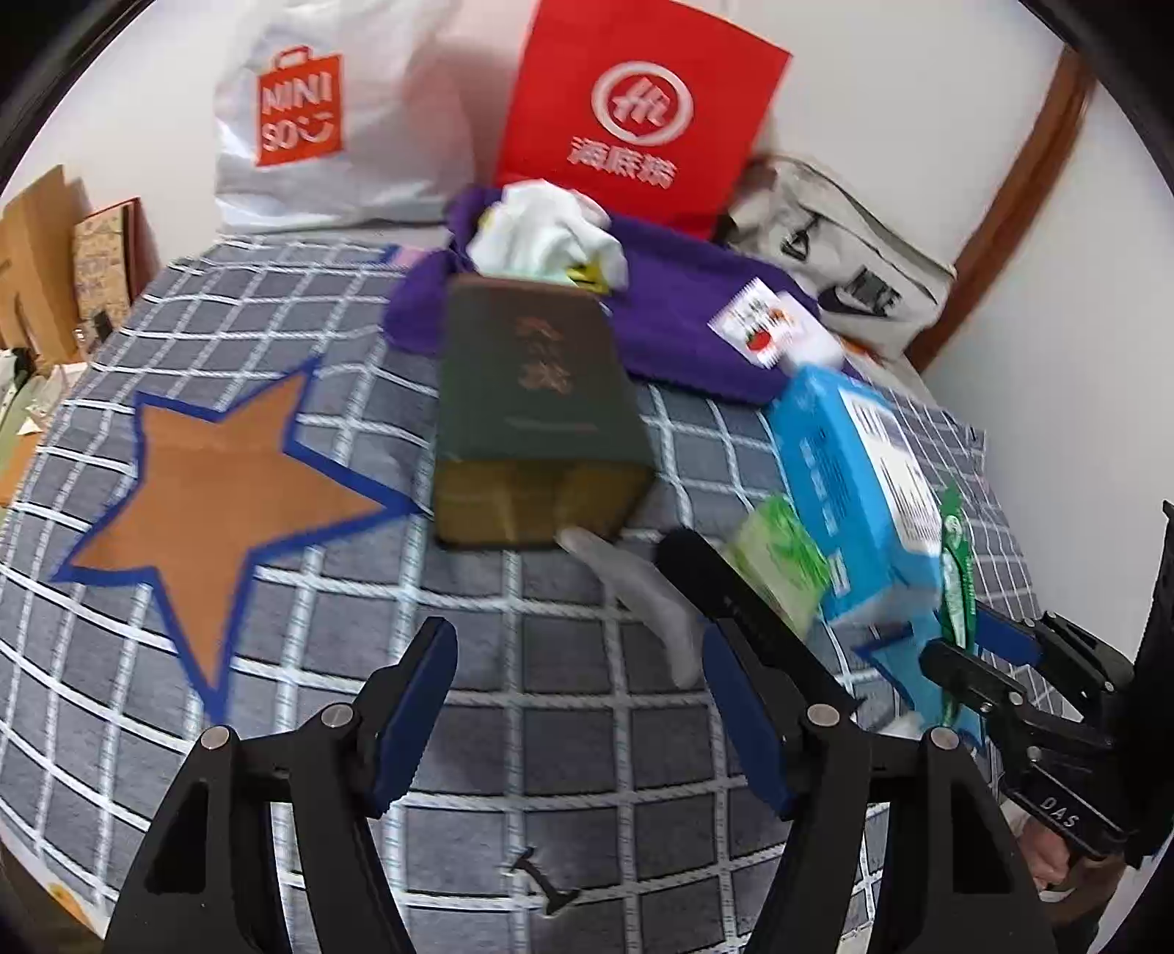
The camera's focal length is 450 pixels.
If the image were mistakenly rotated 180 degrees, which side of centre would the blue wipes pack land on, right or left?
Left.
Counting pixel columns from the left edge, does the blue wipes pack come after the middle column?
Yes.
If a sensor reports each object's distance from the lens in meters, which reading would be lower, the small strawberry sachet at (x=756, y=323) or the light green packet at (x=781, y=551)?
The light green packet.
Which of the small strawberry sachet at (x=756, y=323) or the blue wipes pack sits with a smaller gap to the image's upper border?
The small strawberry sachet.
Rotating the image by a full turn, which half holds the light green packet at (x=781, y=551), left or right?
Right.
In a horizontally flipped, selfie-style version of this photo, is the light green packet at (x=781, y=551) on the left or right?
Left.
